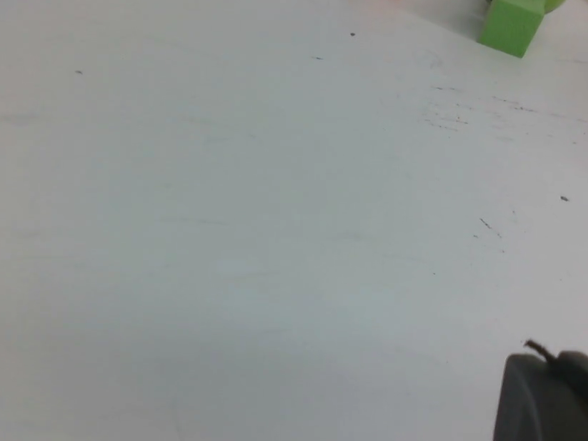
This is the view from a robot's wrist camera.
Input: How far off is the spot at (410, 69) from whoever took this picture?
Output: ~42.5 cm
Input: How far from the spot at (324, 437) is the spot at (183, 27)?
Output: ~27.4 cm
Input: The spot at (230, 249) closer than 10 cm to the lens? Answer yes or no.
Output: no
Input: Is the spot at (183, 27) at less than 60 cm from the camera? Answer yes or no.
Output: yes
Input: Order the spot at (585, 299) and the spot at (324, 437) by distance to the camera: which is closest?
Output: the spot at (324, 437)
